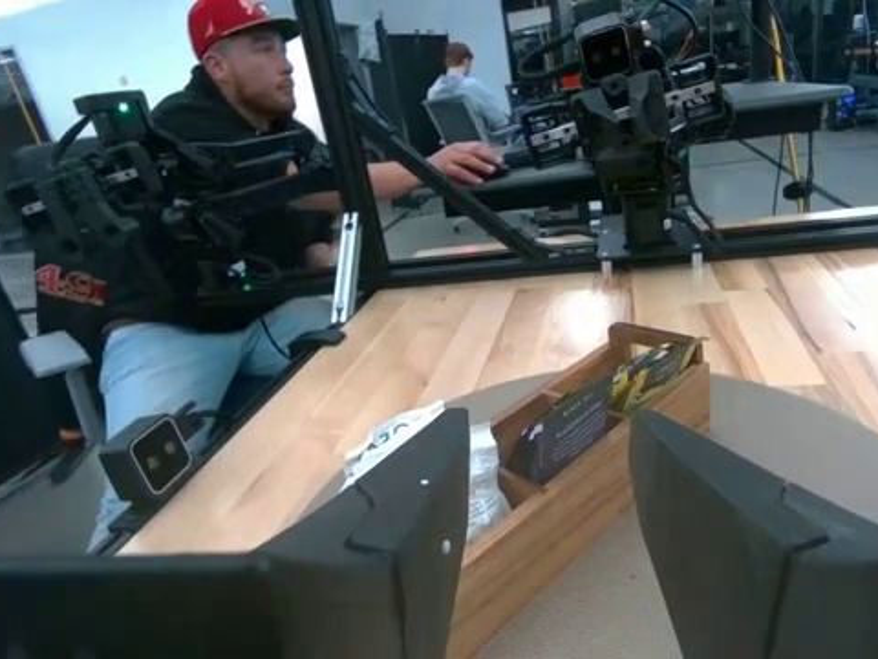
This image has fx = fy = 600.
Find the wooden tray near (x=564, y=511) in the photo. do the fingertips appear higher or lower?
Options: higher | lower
higher

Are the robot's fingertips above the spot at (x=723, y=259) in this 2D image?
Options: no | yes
no

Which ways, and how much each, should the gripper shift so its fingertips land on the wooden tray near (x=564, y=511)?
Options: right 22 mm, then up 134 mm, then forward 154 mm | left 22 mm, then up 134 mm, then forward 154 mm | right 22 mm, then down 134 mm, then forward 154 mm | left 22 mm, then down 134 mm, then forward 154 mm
right 22 mm, then down 134 mm, then forward 154 mm

